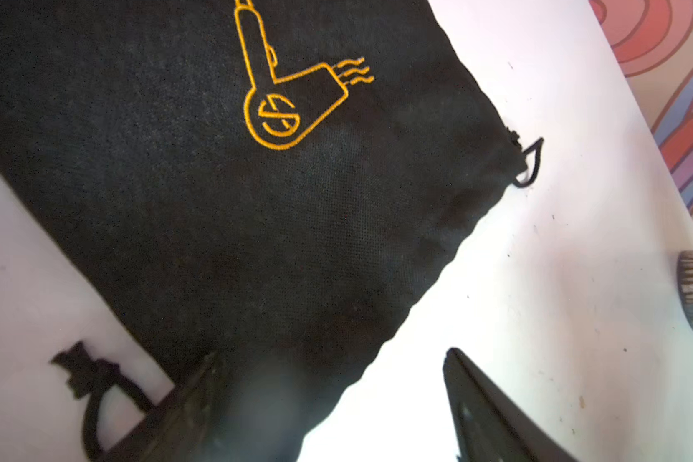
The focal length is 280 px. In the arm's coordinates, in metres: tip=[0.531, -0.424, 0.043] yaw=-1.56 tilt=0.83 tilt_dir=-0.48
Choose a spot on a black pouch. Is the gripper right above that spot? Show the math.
Black pouch: pixel (175, 231)
Where the gripper would land: (324, 359)
Error right in the picture ≈ -0.053 m
Error up in the picture ≈ 0.042 m
Picture right, in the arm's axes = (cos(yaw), sin(yaw)) = (cos(-1.56), sin(-1.56)) = (0.011, -1.000)
Picture up, in the arm's axes = (-sin(yaw), cos(yaw)) = (1.000, 0.011)
Move = error right * picture right + error up * picture up = -0.053 * (0.011, -1.000) + 0.042 * (1.000, 0.011) = (0.041, 0.053) m
Target = tip + move = (0.531, -0.424) + (0.041, 0.053) = (0.572, -0.371) m
Distance to move = sqrt(0.041^2 + 0.053^2) = 0.067 m
Lined up (within 0.02 m)? 0.067 >= 0.02, so no
